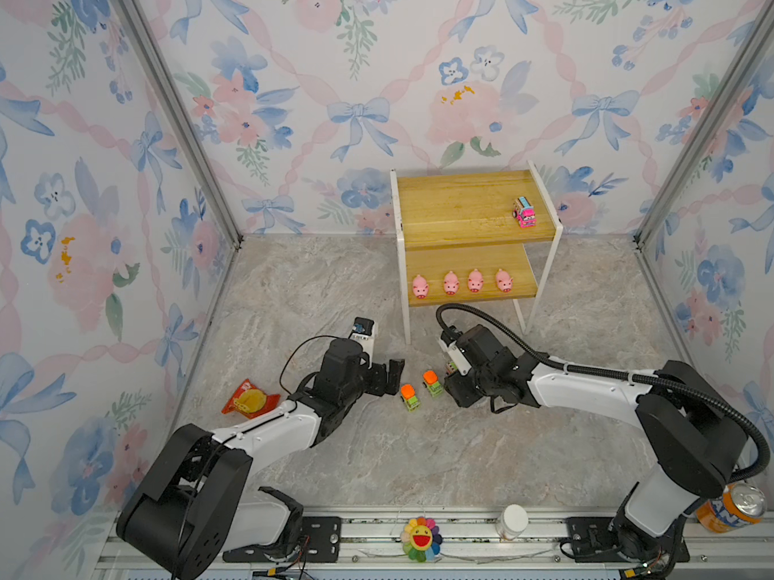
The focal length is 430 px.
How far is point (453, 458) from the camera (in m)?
0.848
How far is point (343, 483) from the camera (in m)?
0.819
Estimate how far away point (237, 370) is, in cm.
96.7
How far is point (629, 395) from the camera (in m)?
0.505
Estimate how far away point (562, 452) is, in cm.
85.6
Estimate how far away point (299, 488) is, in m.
0.812
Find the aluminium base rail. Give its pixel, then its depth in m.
(688, 559), 0.732 m
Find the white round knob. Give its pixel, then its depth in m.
(513, 520), 0.708 m
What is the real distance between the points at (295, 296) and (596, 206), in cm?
85.3
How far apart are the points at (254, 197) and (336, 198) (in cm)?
22.3
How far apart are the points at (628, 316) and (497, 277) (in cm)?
39.8
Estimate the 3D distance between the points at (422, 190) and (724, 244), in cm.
68.4
